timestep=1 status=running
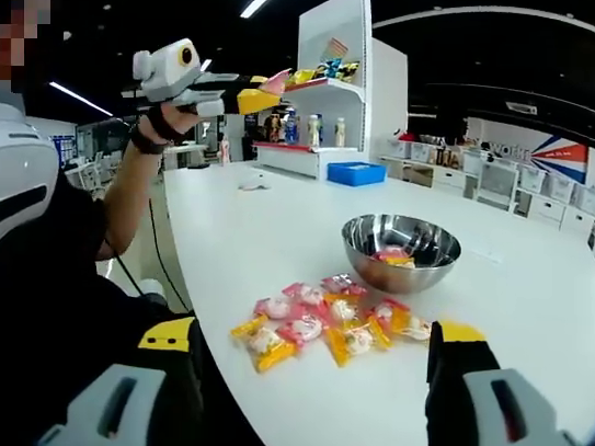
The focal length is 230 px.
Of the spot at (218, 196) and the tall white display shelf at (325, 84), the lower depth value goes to the spot at (218, 196).
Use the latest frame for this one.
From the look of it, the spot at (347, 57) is 1153 millimetres from the camera.
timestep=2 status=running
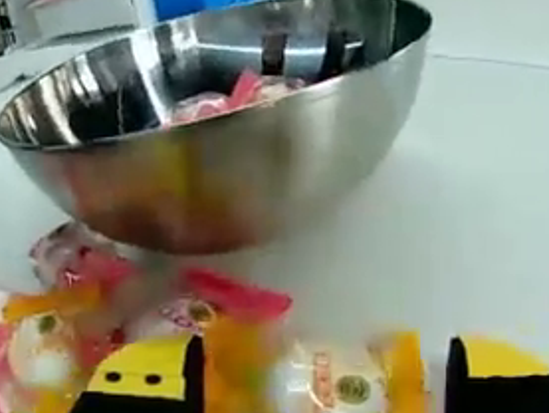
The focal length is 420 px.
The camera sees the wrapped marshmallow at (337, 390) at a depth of 107 millimetres.
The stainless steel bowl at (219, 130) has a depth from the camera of 97 millimetres.
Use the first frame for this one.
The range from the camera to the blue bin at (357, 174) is 1033 millimetres.
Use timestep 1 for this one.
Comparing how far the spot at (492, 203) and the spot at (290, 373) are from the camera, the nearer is the spot at (290, 373).
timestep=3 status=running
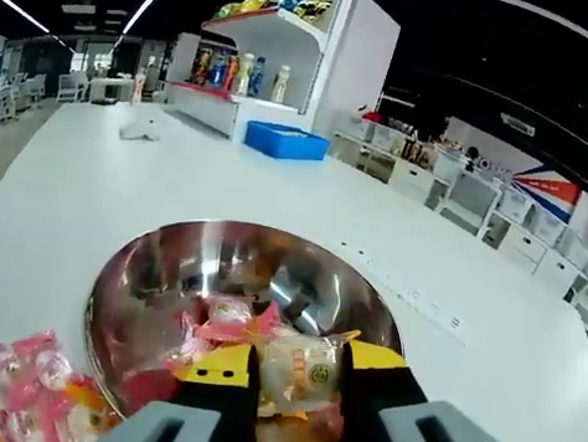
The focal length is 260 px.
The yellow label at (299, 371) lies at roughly 87 millimetres from the camera.
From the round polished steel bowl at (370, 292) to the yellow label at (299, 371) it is 116 millimetres.
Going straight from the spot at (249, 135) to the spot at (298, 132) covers 235 millimetres.
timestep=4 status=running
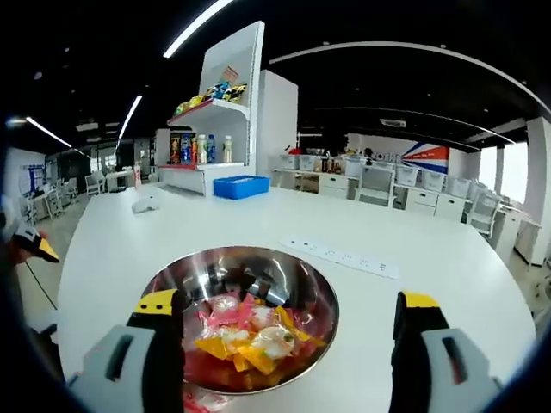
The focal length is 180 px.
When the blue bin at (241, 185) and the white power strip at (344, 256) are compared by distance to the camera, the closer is the white power strip.
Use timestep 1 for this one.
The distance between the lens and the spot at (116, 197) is 314 millimetres.
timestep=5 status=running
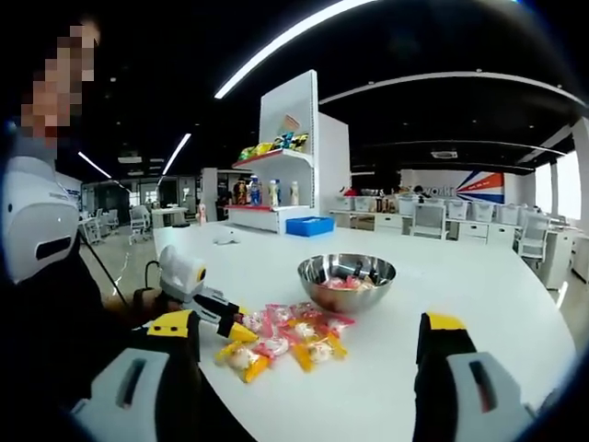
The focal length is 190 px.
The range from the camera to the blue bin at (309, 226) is 1107 millimetres.
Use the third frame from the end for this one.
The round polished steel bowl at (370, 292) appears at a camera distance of 189 millimetres.
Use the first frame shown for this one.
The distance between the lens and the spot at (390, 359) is 223 millimetres.
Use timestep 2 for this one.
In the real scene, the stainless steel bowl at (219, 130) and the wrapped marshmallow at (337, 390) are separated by 76 millimetres, point to point.
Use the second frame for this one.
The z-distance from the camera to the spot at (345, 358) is 118 millimetres.
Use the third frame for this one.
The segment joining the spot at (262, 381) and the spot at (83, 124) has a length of 1059 millimetres.
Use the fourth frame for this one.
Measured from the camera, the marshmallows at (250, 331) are 153 millimetres away.
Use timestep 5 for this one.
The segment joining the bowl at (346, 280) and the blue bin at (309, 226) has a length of 707 millimetres.
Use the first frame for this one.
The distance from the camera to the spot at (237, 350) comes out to 245 millimetres.
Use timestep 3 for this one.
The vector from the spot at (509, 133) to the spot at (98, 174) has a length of 7502 millimetres.
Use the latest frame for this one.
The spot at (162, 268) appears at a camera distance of 240 millimetres.
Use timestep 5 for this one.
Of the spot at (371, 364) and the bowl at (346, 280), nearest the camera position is the spot at (371, 364).
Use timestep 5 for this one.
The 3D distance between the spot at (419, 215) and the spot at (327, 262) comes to 2167 millimetres.
